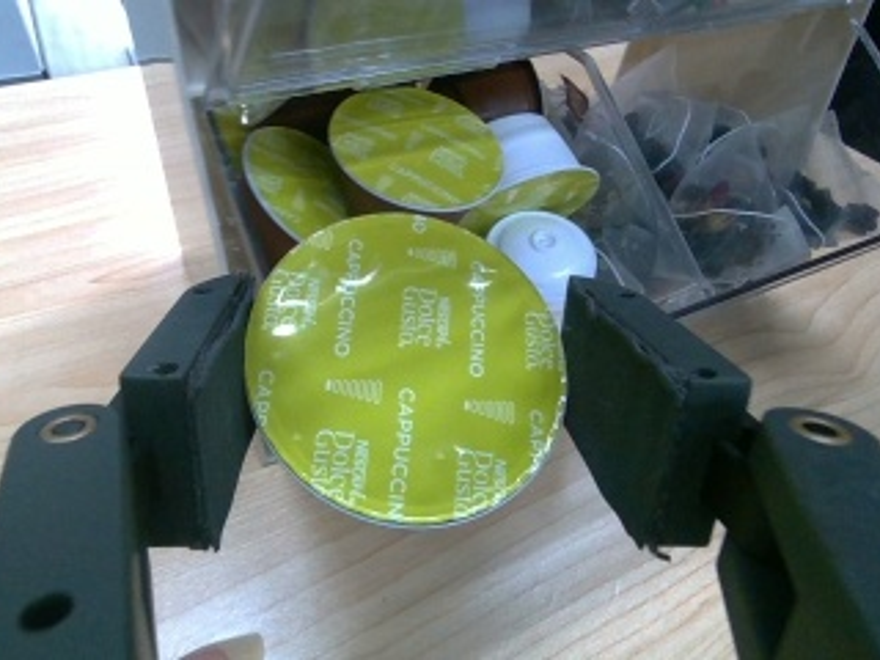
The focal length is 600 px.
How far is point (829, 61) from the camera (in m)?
0.239
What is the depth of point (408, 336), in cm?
8.8
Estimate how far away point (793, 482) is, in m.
0.061
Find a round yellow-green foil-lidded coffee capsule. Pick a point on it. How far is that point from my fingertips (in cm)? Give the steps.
Where the fingertips would meet: at (397, 304), depth: about 10.8 cm
Round yellow-green foil-lidded coffee capsule: at (405, 361), depth: about 8.6 cm
Ahead = object depth - fingertip depth = 8.6 - 10.8 = -2.2 cm
Right of the fingertips: about 0.0 cm
Down from the fingertips: about 0.9 cm
Straight-line distance = sqrt(ahead^2 + right^2 + down^2) = sqrt((-2.2)^2 + 0.0^2 + 0.9^2) = 2.4 cm
